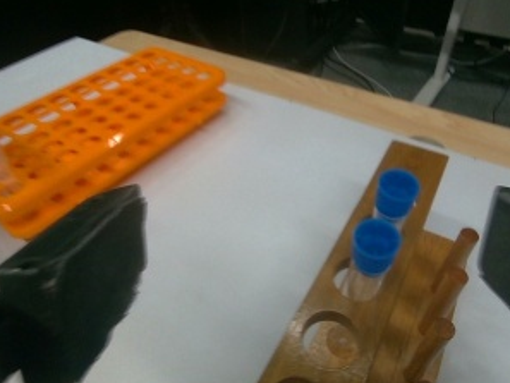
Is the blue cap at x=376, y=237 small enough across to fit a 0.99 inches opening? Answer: yes
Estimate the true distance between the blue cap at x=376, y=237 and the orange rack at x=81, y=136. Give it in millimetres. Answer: The distance is about 280 millimetres.
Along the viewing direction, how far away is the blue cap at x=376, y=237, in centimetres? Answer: Around 13.3 centimetres.
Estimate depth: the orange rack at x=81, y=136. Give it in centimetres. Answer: Roughly 31.8 centimetres from the viewpoint.
